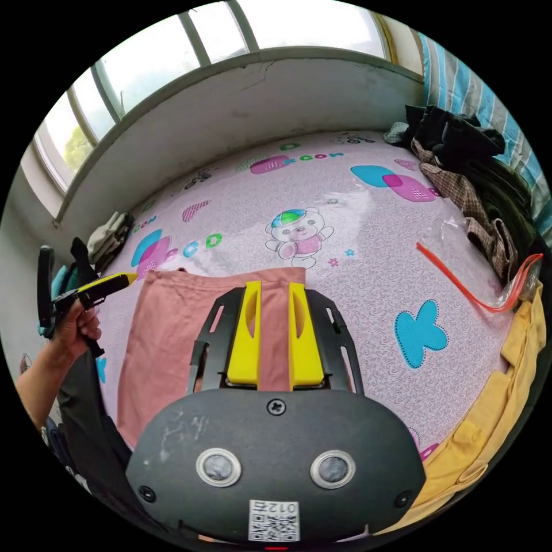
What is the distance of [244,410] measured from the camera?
0.143 ft
